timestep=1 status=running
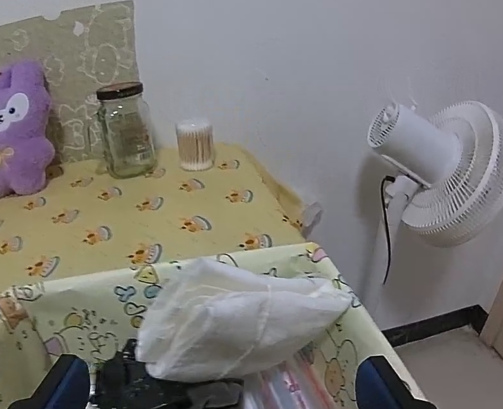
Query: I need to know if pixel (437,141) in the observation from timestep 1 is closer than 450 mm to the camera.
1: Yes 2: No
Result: 2
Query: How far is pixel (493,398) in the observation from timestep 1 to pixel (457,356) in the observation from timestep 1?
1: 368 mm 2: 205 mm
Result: 2
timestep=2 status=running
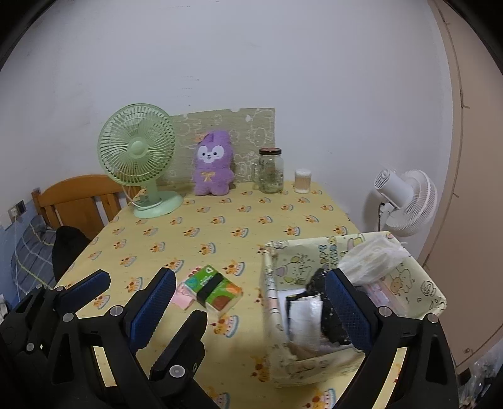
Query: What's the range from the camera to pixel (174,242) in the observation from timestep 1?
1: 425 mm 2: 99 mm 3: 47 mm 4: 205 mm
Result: 1
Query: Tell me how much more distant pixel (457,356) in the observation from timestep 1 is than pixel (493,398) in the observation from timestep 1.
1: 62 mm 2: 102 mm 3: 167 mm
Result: 3
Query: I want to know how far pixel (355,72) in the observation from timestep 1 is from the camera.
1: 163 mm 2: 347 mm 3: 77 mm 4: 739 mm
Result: 4
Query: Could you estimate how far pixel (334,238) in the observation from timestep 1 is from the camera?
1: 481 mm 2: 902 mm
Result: 2
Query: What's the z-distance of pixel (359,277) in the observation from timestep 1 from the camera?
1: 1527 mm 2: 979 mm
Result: 2
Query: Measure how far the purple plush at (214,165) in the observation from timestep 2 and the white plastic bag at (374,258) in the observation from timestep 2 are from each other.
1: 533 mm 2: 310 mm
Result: 1
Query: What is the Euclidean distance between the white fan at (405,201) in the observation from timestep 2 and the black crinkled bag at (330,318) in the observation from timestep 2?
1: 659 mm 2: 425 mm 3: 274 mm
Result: 1
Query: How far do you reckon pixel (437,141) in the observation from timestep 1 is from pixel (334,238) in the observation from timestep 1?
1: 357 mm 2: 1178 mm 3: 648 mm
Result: 1
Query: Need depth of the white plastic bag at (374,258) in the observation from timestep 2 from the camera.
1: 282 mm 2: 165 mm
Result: 2
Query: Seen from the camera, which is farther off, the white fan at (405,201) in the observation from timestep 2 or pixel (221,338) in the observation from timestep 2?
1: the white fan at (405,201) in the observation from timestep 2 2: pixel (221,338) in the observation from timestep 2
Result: 1
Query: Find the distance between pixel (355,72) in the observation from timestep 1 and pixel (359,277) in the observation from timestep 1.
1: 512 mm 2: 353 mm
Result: 1
